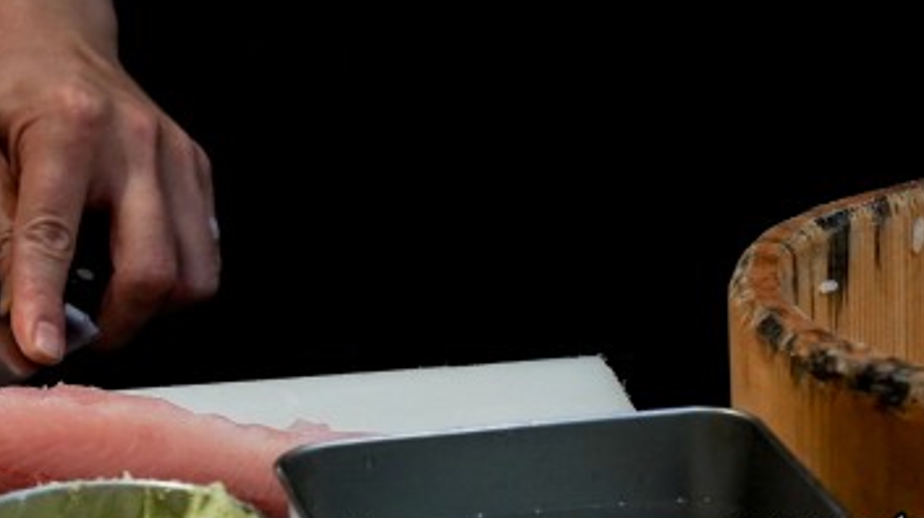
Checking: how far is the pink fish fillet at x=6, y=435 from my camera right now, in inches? 50.3 in or so.
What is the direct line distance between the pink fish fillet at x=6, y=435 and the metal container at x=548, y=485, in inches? ~7.5 in
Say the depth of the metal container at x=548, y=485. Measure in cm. Depth: 118.3 cm.
